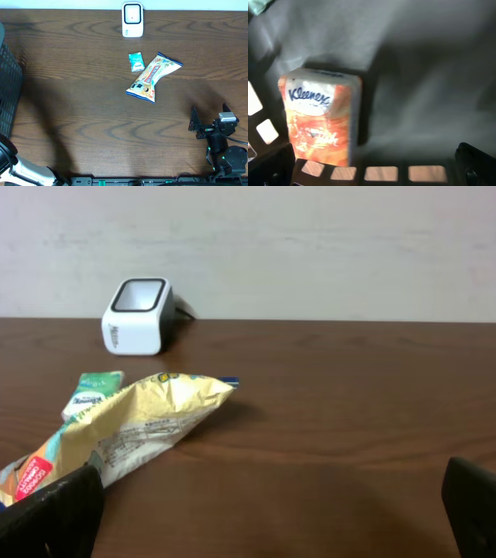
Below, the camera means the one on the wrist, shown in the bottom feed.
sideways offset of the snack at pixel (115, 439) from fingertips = 12.8 centimetres to the left.
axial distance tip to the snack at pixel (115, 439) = 16.0 centimetres.
